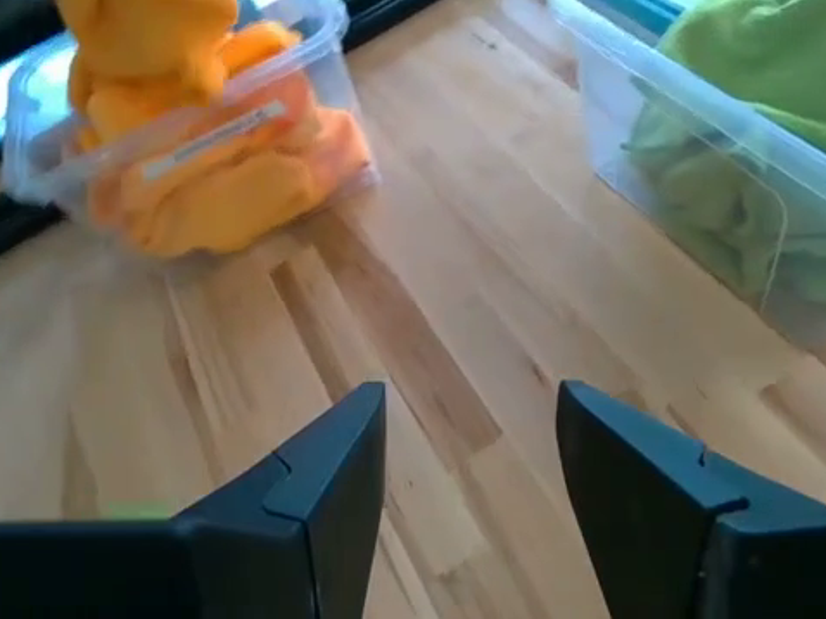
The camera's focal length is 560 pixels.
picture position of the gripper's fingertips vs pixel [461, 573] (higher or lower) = Higher.
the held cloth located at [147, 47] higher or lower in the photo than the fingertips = Higher.
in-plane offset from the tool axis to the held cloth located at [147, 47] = Left by 20 cm; up by 9 cm.
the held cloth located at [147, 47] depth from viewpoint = 37 cm.
